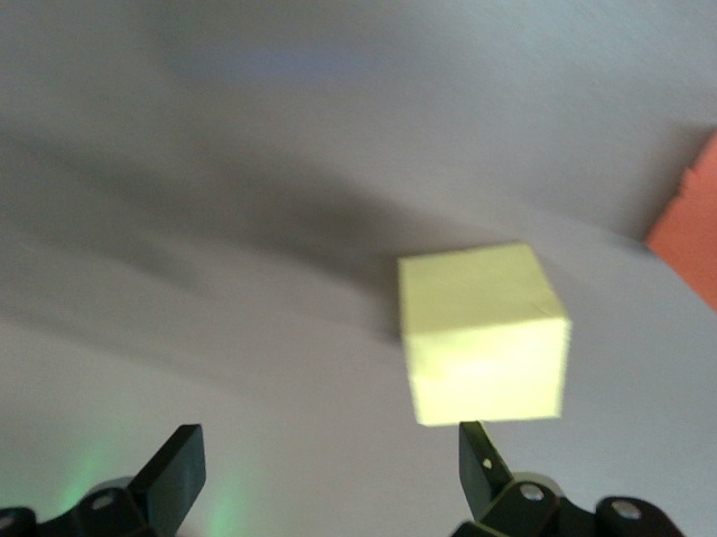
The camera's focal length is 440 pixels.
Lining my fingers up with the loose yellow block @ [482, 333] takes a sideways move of 5.8 cm right.
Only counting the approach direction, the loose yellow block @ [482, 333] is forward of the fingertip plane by 1.0 cm.
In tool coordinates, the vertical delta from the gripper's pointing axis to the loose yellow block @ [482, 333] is 3.4 cm up.
